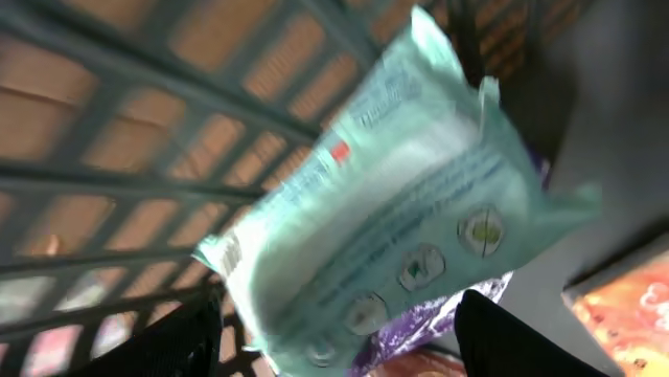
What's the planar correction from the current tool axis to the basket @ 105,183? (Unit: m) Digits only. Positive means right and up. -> -0.060, +0.034
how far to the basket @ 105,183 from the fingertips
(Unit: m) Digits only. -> 0.070
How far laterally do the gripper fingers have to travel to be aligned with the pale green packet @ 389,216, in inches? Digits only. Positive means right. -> +0.6
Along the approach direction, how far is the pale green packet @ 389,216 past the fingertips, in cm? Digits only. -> 0.5
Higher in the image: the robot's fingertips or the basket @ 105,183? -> the basket @ 105,183
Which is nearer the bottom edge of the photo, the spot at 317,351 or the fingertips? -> the spot at 317,351
